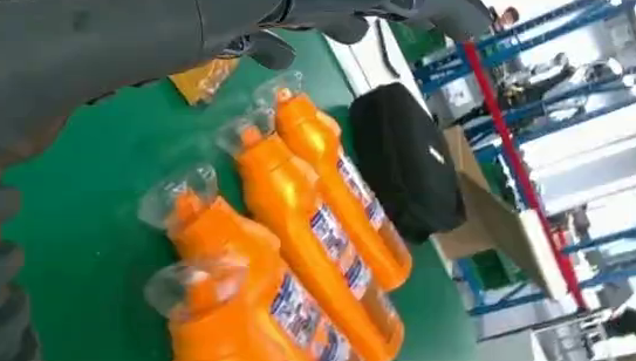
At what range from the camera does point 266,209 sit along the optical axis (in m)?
0.46

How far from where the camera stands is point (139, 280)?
0.36m

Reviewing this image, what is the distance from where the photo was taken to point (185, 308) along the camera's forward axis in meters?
0.32

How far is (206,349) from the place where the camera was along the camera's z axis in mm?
316

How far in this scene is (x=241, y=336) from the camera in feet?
1.06
